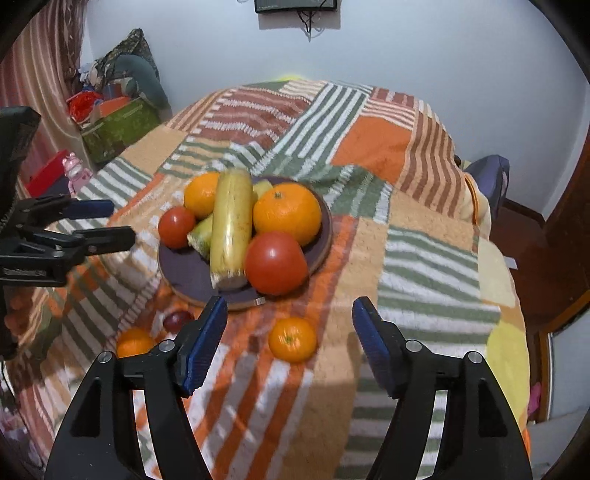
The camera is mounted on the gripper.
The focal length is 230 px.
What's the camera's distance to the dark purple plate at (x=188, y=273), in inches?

8.4in

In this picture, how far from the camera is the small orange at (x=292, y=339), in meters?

0.145m

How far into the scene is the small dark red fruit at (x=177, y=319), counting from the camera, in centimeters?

16.7cm

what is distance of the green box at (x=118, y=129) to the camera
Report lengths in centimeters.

97.2cm

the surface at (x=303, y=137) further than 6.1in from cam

Yes

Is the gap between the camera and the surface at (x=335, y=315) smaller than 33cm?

Yes

